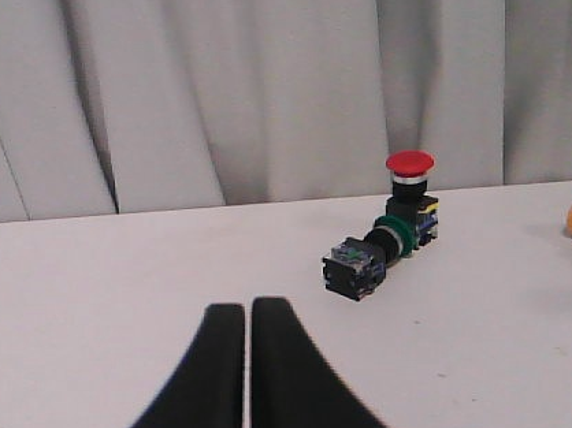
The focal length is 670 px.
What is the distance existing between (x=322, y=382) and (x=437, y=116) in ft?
1.896

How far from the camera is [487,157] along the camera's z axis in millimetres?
667

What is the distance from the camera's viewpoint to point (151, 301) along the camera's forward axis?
0.553 meters

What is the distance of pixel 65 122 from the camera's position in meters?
0.656

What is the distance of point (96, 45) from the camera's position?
612 mm

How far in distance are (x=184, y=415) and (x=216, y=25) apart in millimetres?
581

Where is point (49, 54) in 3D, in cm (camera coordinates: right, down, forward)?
(-22.3, -15.1, 62.2)

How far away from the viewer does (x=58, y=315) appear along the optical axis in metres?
0.552

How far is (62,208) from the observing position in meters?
0.709

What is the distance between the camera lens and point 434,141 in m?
0.652

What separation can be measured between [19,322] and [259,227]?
226mm

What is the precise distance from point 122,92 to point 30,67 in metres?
0.089

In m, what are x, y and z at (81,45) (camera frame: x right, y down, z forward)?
(-0.195, -0.160, 0.628)

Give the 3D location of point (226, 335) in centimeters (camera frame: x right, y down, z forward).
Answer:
(-0.9, 1.9, 10.4)

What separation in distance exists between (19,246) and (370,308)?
36.4 cm

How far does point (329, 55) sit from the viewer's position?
1.999 feet

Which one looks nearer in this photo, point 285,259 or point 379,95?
point 285,259

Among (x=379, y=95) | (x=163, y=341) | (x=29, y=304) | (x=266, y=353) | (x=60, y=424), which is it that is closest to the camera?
(x=266, y=353)

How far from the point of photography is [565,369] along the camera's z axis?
16.99 inches

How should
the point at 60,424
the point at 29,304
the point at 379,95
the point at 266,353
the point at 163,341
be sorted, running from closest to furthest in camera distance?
the point at 266,353
the point at 60,424
the point at 163,341
the point at 29,304
the point at 379,95

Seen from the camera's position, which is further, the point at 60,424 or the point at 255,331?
the point at 60,424

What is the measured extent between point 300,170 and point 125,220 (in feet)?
0.619
